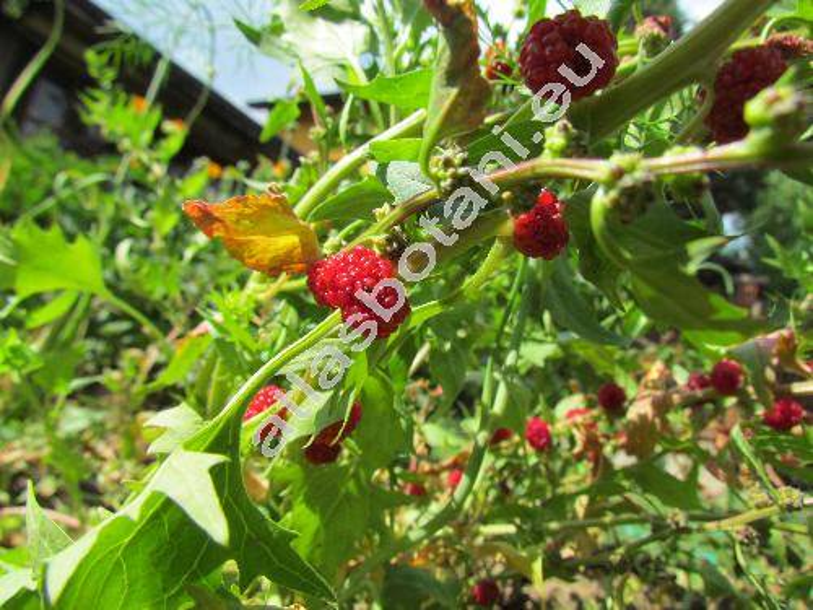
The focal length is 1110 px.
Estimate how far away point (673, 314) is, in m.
0.122
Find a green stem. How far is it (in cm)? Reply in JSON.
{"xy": [277, 366], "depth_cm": 15.1}
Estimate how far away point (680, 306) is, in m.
0.122
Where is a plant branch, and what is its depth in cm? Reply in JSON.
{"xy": [355, 163], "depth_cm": 19.3}
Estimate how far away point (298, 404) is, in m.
0.167
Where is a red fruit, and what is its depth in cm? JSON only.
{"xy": [355, 280], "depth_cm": 14.6}
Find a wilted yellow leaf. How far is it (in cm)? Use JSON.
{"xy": [259, 231], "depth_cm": 15.4}
